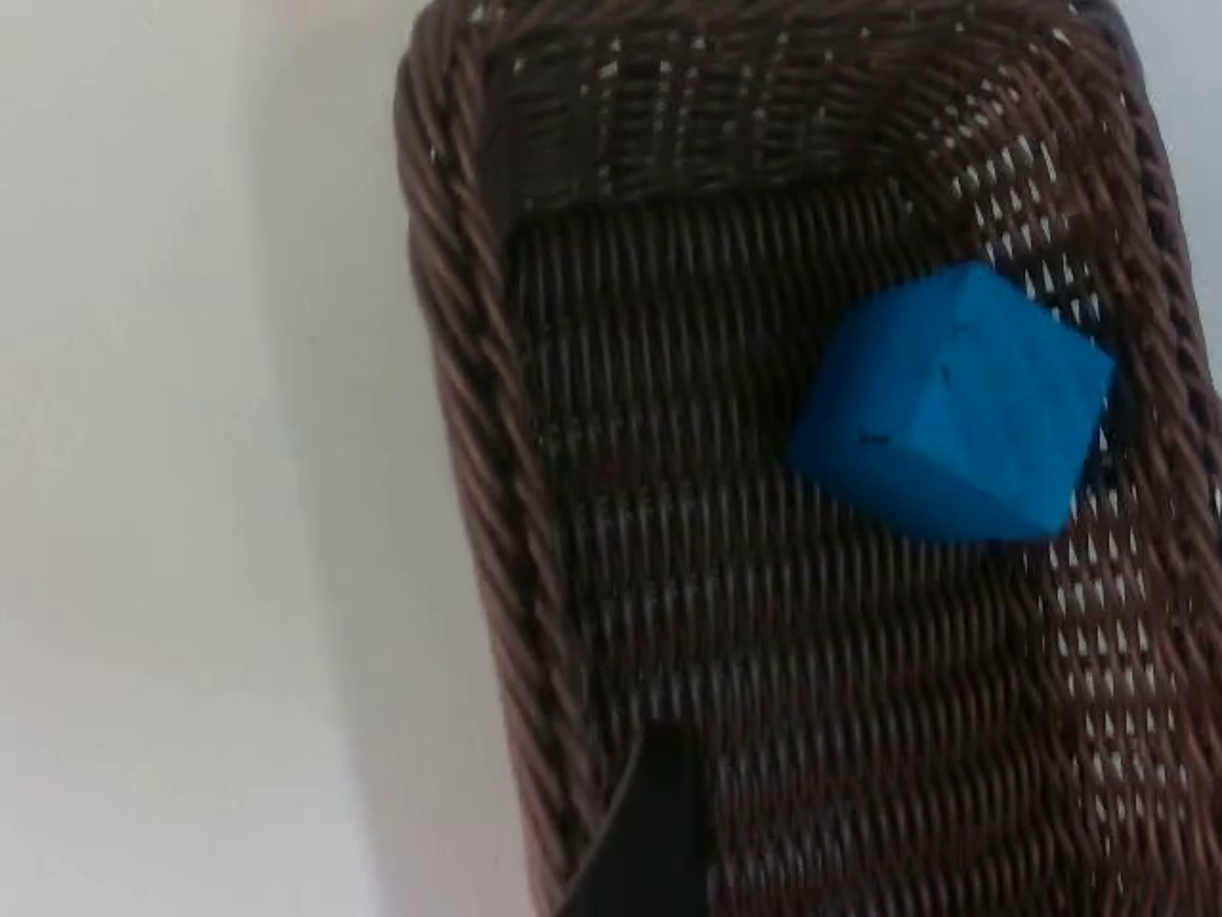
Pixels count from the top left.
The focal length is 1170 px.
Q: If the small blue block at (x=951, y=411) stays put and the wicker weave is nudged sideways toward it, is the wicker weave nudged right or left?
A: right
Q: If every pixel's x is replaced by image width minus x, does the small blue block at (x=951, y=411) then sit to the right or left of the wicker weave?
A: left
